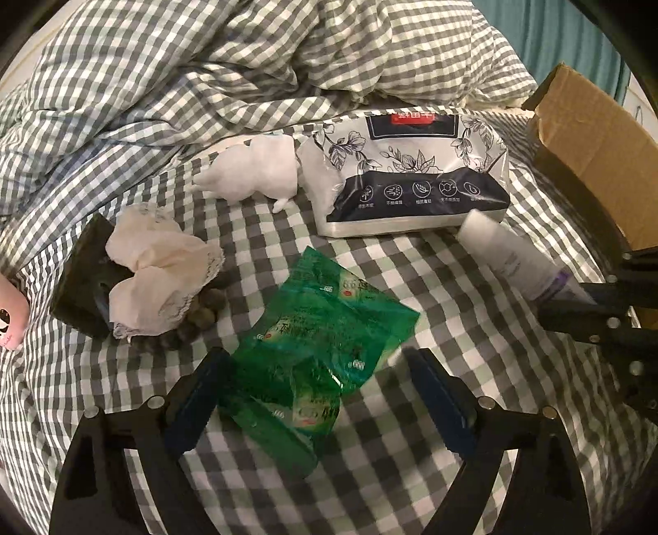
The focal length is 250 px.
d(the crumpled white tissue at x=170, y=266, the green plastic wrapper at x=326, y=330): 0.08 metres.
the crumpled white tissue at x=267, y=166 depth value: 0.14 metres.
